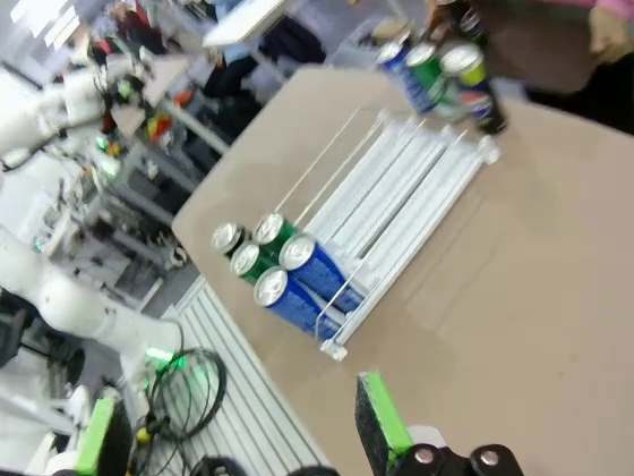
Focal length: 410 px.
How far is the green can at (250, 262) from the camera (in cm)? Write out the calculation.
Actual size ≈ 4.6 cm
Edge pixels: (237, 276), (261, 252)
Size in pixels = √((261 - 237)² + (276 - 252)²) = 34 px
Depth = focal length · actual size / size in pixels = 410 · 4.6 / 34 = 55.5 cm
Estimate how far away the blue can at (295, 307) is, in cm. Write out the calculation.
Actual size ≈ 4.6 cm
Edge pixels: (286, 320), (309, 290)
Size in pixels = √((309 - 286)² + (320 - 290)²) = 38 px
Depth = focal length · actual size / size in pixels = 410 · 4.6 / 38 = 49.6 cm
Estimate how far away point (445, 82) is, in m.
0.539
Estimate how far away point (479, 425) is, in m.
0.390
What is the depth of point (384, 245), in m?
0.583
